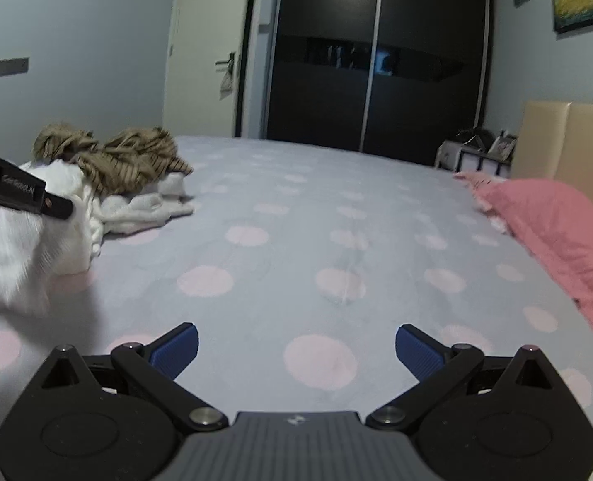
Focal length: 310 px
Need depth of pixel (132, 111) from the camera. Report lengths in meters. -> 2.1
depth from camera for pixel (168, 68)
Report lengths in meters. -> 2.3
Please report the distance between the lens and pixel (302, 34). Report lengths in meters. -> 2.1
distance from pixel (324, 231) to pixel (389, 48), in meters? -> 2.2
Would you say pixel (324, 231) or pixel (353, 9) is farther from the camera? -> pixel (353, 9)
For this image, determine the depth of pixel (389, 48). Report lengths in meters. -> 2.0
How far from the camera would you say pixel (229, 26) is, in meters? -> 2.0
